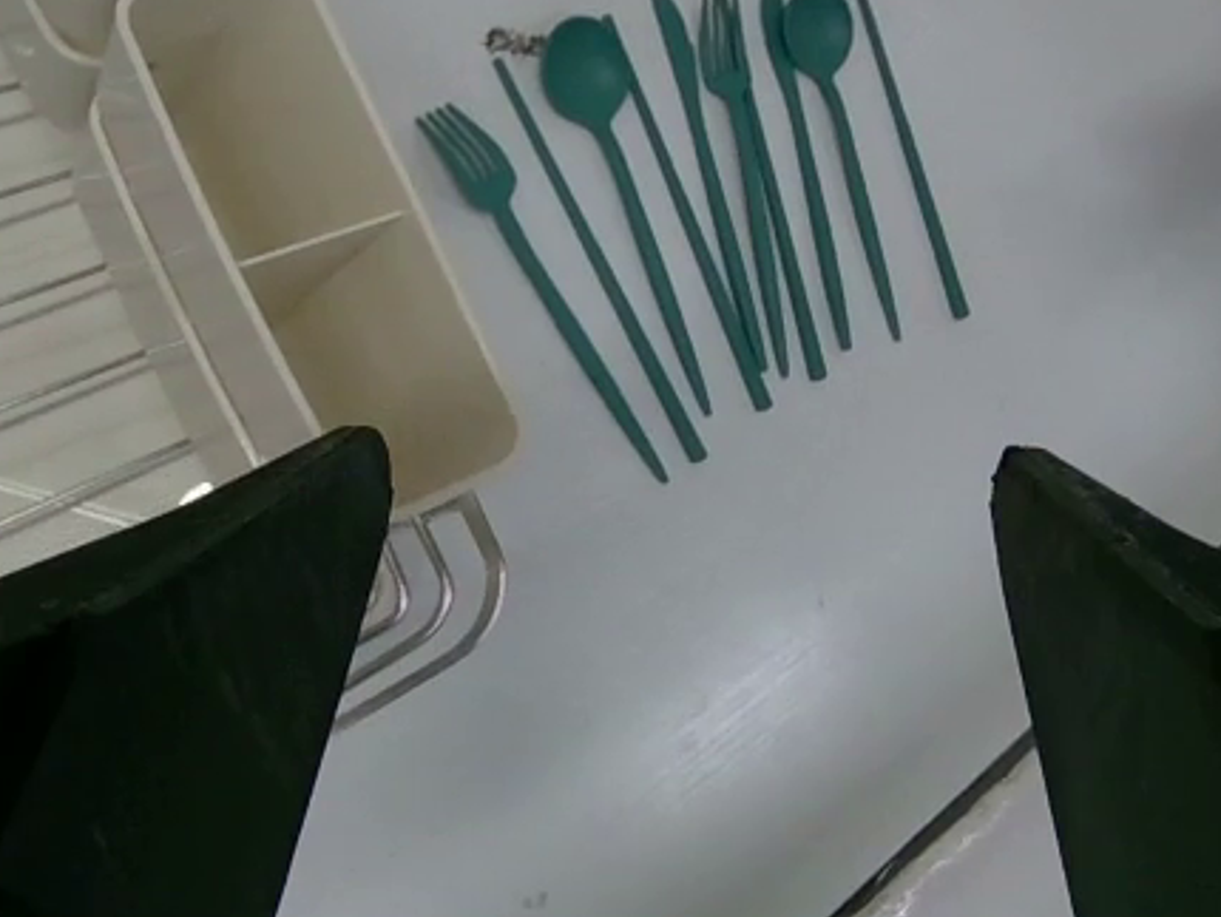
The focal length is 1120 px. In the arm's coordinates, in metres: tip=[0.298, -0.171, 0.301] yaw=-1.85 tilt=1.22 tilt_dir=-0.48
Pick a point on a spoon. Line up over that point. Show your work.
Spoon: at (822, 26)
Spot straight below the gripper: (326, 577)
Gap right in the picture ≈ 0.200 m
Gap up in the picture ≈ 0.270 m
Picture right, in the arm's axes = (cos(yaw), sin(yaw)) = (cos(-1.85), sin(-1.85)) = (-0.276, -0.961)
Picture up, in the arm's axes = (-sin(yaw), cos(yaw)) = (0.961, -0.276)
Move = gap right × picture right + gap up × picture up = 0.200 × (-0.276, -0.961) + 0.270 × (0.961, -0.276) = (0.204, -0.267) m
Target = tip + move = (0.298, -0.171) + (0.204, -0.267) = (0.502, -0.438) m
Length of the move = √(0.204² + (-0.267)²) = 0.336 m
Lined up before the move (within 0.02 m)? 0.336 ≥ 0.02, so no
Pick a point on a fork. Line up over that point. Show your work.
Fork: at (481, 168)
Spot straight below the gripper: (326, 577)
Gap right in the picture ≈ 0.040 m
Gap up in the picture ≈ 0.160 m
Picture right, in the arm's axes = (cos(yaw), sin(yaw)) = (cos(-1.85), sin(-1.85)) = (-0.276, -0.961)
Picture up, in the arm's axes = (-sin(yaw), cos(yaw)) = (0.961, -0.276)
Move = gap right × picture right + gap up × picture up = 0.040 × (-0.276, -0.961) + 0.160 × (0.961, -0.276) = (0.143, -0.083) m
Target = tip + move = (0.298, -0.171) + (0.143, -0.083) = (0.441, -0.254) m
Length of the move = √(0.143² + (-0.083)²) = 0.165 m
Lined up before the move (within 0.02 m)? 0.165 ≥ 0.02, so no
